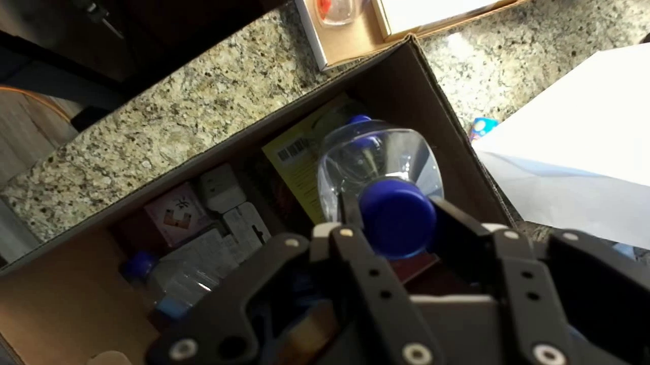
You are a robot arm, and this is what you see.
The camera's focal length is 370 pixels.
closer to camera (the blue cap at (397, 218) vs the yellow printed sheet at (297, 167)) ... the blue cap
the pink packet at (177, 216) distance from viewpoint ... 0.47 m
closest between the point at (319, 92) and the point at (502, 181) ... the point at (319, 92)
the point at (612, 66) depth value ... 0.49 m
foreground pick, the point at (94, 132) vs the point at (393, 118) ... the point at (393, 118)
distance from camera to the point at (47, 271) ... 0.34 m
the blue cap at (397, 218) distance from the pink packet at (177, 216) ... 0.38 m
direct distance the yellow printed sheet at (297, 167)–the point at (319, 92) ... 0.20 m
